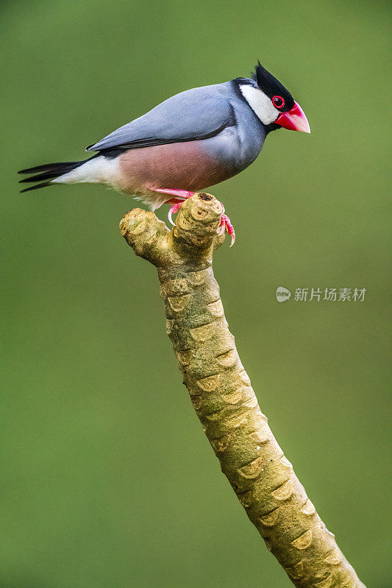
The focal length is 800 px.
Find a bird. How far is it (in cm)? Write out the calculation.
Position in the image: (184, 142)
Edges: (23, 190), (296, 102)
Span in pixels = √((296 − 23)² + (190 − 102)²) = 287 px
Actual span ≈ 13.4 cm
Distance = focal length × actual span / span in pixels = 800 × 13.4 / 287 = 37.4 cm
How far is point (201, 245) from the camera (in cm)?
34.2
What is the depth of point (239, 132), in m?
0.373
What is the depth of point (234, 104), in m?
0.377
